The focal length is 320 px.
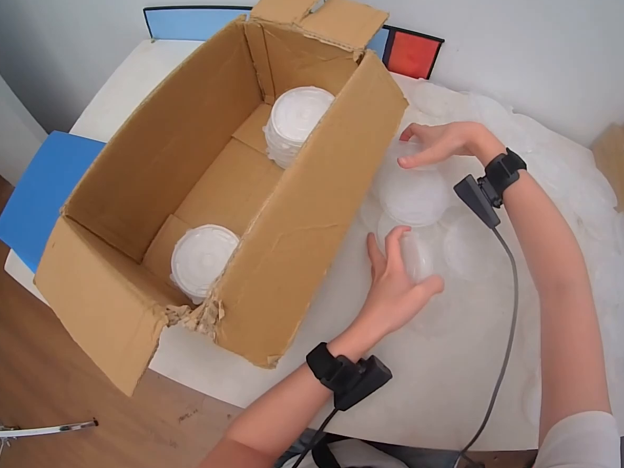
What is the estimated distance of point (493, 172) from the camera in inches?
12.54

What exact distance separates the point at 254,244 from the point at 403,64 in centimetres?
48.7

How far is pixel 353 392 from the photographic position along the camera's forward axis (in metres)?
0.324

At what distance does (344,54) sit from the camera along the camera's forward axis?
32.6 cm

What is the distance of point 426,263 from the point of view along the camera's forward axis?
1.040 feet

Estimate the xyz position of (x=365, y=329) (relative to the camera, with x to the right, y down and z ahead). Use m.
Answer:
(0.051, 0.092, 0.299)

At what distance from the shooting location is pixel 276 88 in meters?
0.454

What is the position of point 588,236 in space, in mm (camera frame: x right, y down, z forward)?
(448, 10, 382)

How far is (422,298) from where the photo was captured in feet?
0.965

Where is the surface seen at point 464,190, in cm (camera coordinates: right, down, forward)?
(18.4, -5.1, 35.8)

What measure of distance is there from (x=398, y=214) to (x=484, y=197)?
0.370 ft

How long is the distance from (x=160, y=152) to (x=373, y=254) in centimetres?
28.4

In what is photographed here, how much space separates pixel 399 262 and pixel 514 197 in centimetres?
14.8

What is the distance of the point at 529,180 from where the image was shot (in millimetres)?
288

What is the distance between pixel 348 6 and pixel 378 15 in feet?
0.130

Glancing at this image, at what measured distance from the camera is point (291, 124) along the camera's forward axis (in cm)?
38.3

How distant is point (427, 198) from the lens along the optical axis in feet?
1.313
